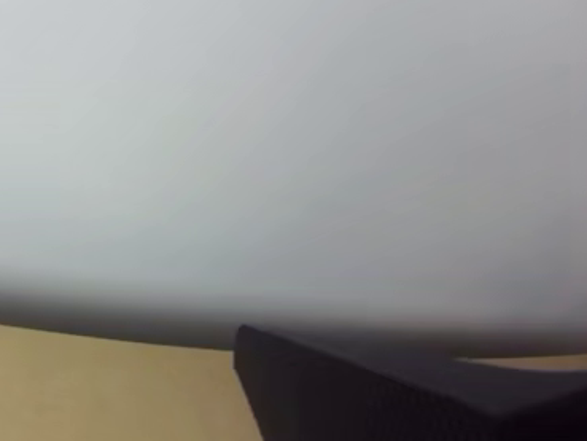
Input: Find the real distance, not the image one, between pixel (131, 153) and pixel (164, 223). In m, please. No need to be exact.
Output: 0.08 metres
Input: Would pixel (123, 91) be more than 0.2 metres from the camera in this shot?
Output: yes
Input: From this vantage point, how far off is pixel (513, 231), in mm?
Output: 690 millimetres
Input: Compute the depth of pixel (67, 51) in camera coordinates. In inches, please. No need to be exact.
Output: 16 inches
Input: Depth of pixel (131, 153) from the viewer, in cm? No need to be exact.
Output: 48 centimetres
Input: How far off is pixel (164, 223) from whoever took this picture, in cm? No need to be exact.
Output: 53 centimetres
